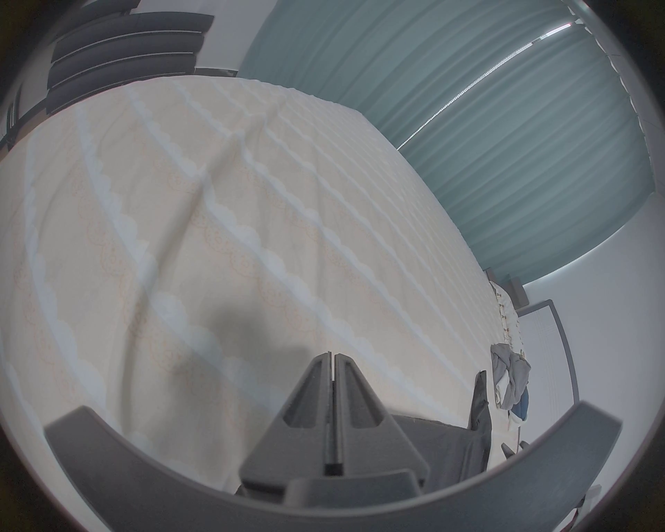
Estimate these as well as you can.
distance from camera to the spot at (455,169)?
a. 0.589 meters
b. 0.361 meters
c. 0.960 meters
c
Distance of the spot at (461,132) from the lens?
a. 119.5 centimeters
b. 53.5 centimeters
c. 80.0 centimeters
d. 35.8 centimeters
c
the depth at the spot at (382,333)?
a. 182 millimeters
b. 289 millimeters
a
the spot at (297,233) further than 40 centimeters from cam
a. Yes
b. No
b
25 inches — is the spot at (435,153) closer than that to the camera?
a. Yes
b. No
b
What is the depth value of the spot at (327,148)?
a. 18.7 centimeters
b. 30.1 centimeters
b
